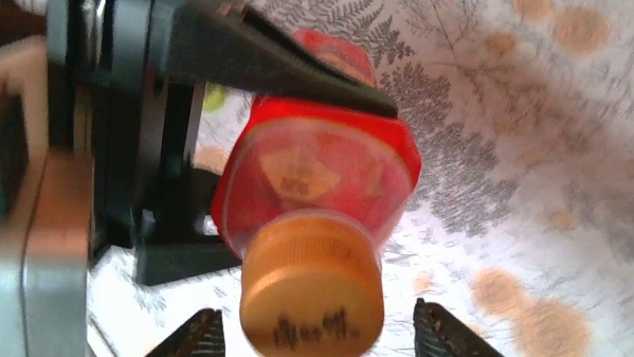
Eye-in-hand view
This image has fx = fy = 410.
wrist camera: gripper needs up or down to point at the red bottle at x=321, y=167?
up
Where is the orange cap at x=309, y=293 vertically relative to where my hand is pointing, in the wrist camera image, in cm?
up by 1.7
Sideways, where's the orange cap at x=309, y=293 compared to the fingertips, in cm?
left by 0.2
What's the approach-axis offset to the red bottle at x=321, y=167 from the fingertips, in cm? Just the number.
3.2
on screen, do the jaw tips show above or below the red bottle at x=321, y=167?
below
